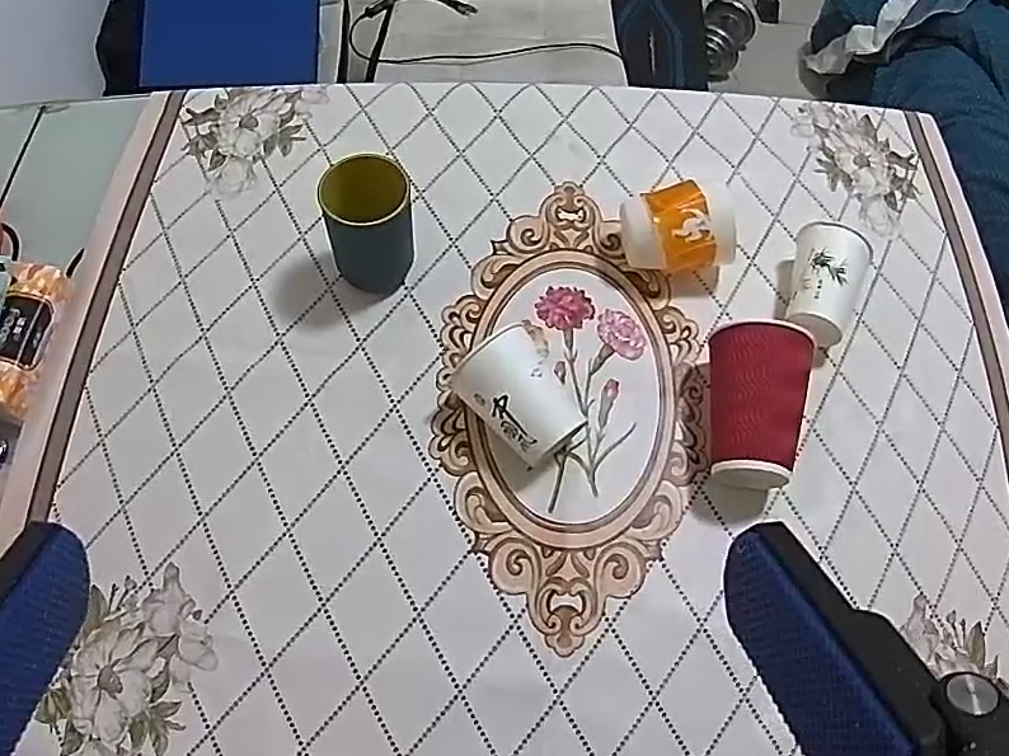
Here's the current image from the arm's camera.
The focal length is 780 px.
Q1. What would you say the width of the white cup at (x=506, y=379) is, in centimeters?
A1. Close to 6 centimeters.

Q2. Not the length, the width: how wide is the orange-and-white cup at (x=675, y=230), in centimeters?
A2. About 7 centimeters across.

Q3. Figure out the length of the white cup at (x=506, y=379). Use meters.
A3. close to 0.10 meters

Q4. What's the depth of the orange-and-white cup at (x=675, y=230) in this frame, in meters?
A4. Somewhere near 0.62 meters.

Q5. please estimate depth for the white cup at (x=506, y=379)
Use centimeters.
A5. Looks like 56 centimeters.

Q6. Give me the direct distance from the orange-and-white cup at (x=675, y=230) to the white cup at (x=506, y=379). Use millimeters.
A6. About 199 millimeters apart.

